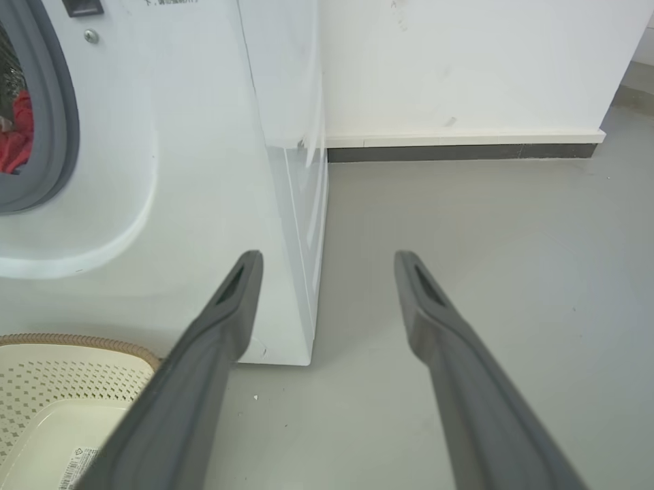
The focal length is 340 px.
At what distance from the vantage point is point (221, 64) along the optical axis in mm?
197

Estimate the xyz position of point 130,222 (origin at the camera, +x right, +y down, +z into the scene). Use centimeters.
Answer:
(-18.9, -2.2, 31.9)

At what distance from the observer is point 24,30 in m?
0.202

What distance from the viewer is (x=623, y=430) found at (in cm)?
43.6

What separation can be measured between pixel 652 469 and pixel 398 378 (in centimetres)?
32.9

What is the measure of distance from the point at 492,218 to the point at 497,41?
0.376 m

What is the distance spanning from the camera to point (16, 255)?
0.375 metres

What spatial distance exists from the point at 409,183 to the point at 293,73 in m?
0.556

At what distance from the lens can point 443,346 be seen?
0.263 ft

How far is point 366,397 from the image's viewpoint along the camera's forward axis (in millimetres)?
490

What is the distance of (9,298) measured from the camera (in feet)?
1.350

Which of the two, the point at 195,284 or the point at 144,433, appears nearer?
the point at 144,433

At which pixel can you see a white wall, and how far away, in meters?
(468, 69), 0.747 meters

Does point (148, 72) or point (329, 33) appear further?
point (329, 33)

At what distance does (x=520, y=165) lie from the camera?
2.860ft

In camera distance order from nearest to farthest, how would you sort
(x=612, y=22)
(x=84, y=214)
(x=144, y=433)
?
(x=144, y=433), (x=84, y=214), (x=612, y=22)

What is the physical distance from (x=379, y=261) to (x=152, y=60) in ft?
1.772

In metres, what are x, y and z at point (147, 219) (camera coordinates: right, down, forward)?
(-0.158, -0.023, 0.293)
